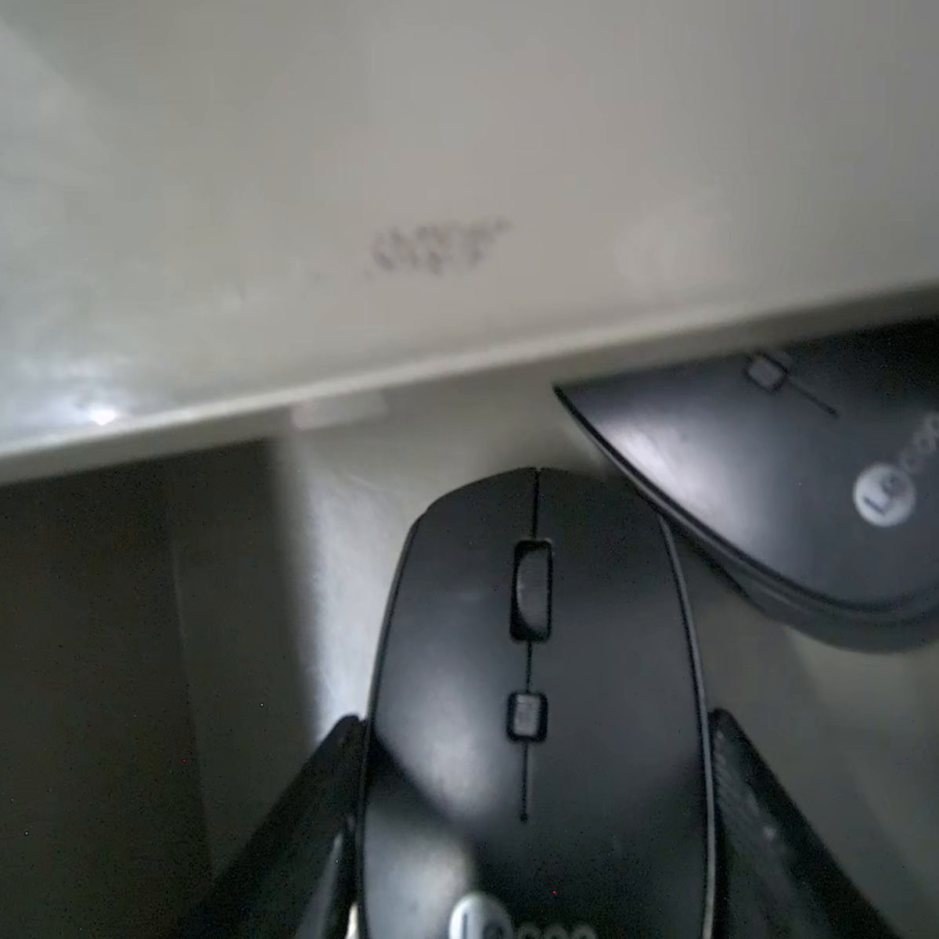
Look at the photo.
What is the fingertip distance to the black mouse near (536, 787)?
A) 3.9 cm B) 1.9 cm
B
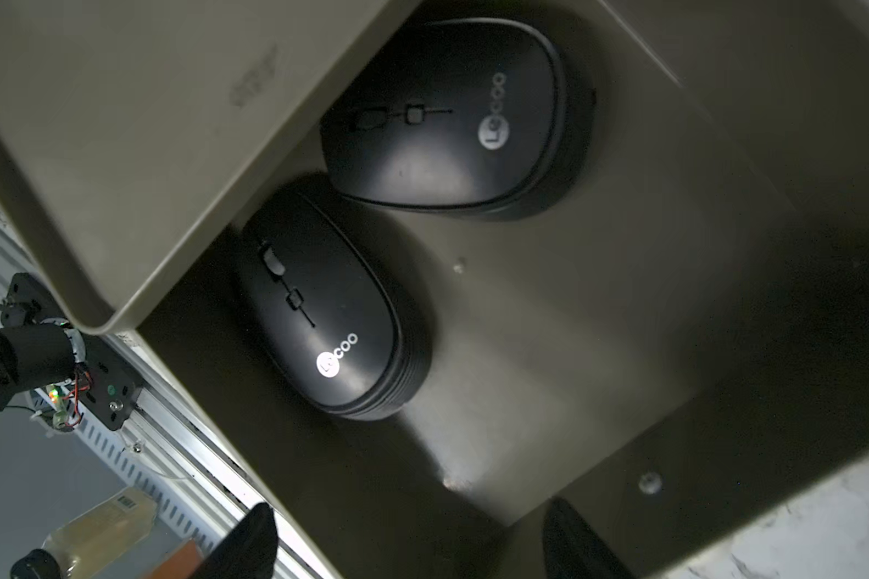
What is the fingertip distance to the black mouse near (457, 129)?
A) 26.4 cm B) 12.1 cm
B
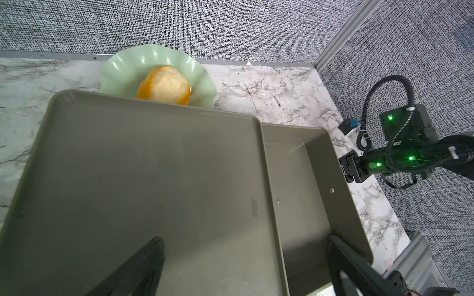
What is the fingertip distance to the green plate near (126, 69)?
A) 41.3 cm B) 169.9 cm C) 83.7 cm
A
